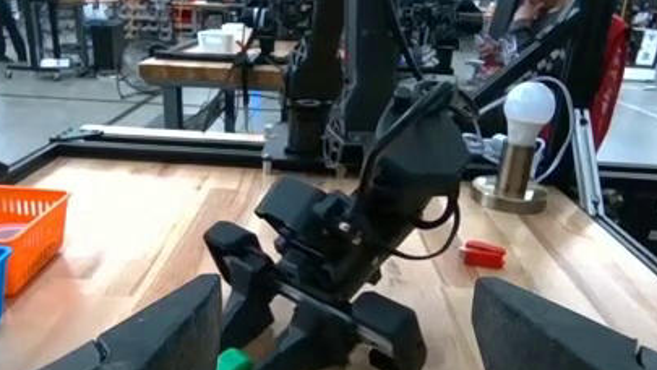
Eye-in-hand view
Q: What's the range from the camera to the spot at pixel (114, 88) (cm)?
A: 431.5 centimeters
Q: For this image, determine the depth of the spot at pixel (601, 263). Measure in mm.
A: 579 millimeters
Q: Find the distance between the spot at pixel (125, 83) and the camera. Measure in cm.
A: 432.7 centimeters
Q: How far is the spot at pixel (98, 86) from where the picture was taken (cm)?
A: 435.1 centimeters
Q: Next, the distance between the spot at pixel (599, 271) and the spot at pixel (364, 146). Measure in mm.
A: 303 millimeters
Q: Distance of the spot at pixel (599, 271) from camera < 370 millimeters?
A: nope
